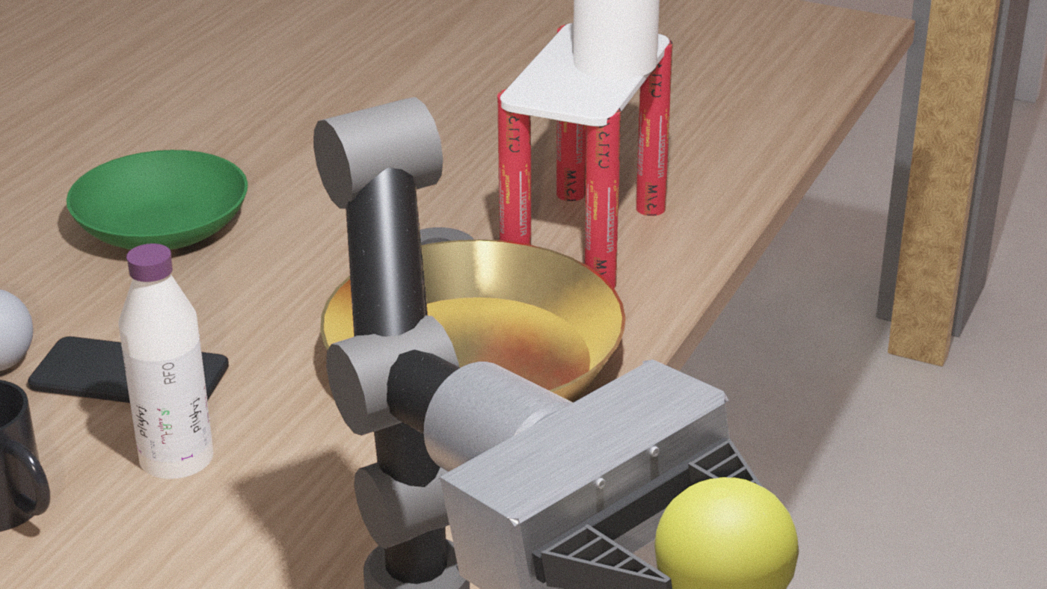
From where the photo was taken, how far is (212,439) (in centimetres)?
134.0

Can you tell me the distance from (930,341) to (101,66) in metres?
1.46

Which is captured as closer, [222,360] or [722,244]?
[222,360]

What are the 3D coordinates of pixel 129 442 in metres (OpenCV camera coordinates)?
(-0.297, 0.111, 1.337)

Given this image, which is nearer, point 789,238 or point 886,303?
point 886,303

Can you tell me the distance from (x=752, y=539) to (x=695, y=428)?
4.00 inches

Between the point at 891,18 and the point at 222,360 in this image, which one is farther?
the point at 891,18

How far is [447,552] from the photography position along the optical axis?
1175 millimetres

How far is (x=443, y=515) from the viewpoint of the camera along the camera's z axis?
1120mm

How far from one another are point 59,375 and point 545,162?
533mm

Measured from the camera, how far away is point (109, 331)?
1466 mm

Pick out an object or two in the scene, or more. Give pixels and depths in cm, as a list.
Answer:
- mug (19, 461): 123.5 cm

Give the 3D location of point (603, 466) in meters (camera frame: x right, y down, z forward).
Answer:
(0.037, 0.080, 0.826)

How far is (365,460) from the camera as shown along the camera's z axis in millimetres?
1316

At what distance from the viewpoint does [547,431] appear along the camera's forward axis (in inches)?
33.75

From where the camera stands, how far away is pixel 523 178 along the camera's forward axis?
1.49m

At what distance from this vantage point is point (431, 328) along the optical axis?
982 millimetres

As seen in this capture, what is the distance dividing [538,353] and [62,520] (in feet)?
1.29
